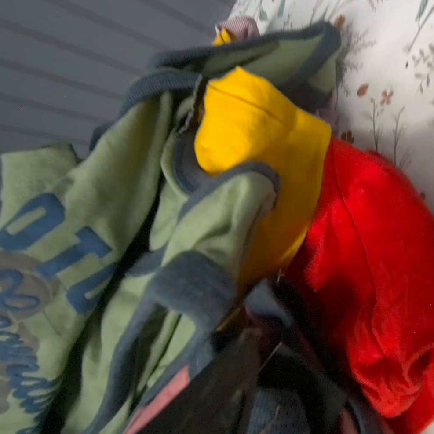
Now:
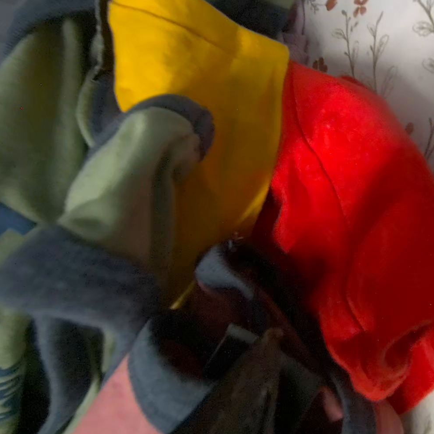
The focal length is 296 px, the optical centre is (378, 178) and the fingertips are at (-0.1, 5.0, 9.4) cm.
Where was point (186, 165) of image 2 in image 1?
[265, 214]
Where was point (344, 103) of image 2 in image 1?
[375, 174]
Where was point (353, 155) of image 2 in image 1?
[380, 214]
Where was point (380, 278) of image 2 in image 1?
[400, 309]
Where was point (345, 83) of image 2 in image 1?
[375, 158]
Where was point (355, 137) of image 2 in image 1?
[382, 201]
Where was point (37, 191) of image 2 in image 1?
[118, 222]
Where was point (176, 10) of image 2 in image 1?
[262, 98]
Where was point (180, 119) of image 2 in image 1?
[268, 181]
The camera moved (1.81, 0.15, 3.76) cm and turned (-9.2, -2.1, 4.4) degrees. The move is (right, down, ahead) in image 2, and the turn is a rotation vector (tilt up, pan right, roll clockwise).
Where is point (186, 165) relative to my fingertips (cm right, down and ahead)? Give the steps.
In image 1: (265, 214)
Lens distortion: small
Without the rotation = (265, 214) rotated by (9.2, 2.1, -4.4) degrees = (279, 174)
Disparity in x = 279 - 186 = 93 px
Pixels from centre = 279 - 378 = -99 px
Depth = (focal length * move right - pixels from centre * move ahead) / disparity = (296 * 1.81 - (-99) * 3.76) / 93 = (535.76 - (-372.24)) / 93 = 908 / 93 = 9.8 cm
Right of the camera = (x - centre x) * depth / focal length = (186 - 378) * 9.8 / 296 = -6.4 cm
Down from the camera = (y - centre y) * depth / focal length = (165 - 178) * 9.8 / 296 = -0.4 cm
Offset = (right, down, depth) - fingertips = (-6.4, -0.4, 9.8) - (-0.1, 5.0, 9.4) = (-6.3, -5.4, 0.4) cm
Is that point where the fingertips would close? no
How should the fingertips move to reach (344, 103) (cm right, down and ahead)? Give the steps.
In image 1: (375, 174)
Lens distortion: small
Without the rotation = (375, 174) rotated by (9.2, 2.1, -4.4) degrees = (384, 126)
Disparity in x = 384 - 344 = 40 px
Pixels from centre = 384 - 378 = 6 px
Depth = (focal length * move right - pixels from centre * move ahead) / disparity = (296 * 1.81 - 6 * 3.76) / 40 = (535.76 - 22.56) / 40 = 513.2 / 40 = 12.8 cm
Right of the camera: about -1.5 cm
Down from the camera: about -3.0 cm
Offset = (right, down, depth) - fingertips = (-1.5, -3.0, 12.8) - (-0.1, 5.0, 9.4) = (-1.4, -8.0, 3.4) cm
Is that point where the fingertips would close? no
